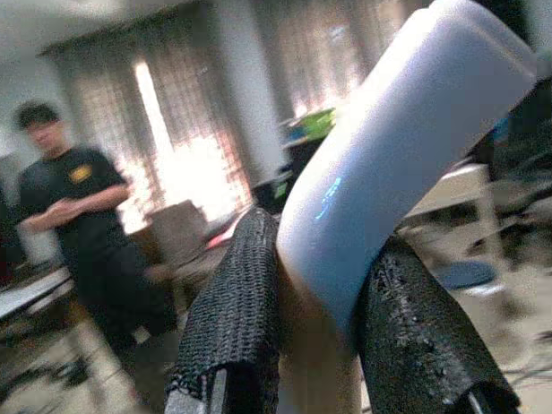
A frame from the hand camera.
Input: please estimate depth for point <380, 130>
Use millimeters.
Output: 70mm or so.
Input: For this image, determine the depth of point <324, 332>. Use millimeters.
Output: Around 79mm.
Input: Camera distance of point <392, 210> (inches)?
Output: The camera is 2.8in from point <392, 210>.
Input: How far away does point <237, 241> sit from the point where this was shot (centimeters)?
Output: Around 8.3cm.
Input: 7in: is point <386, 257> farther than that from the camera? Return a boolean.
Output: False
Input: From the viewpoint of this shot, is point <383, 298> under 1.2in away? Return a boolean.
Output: False
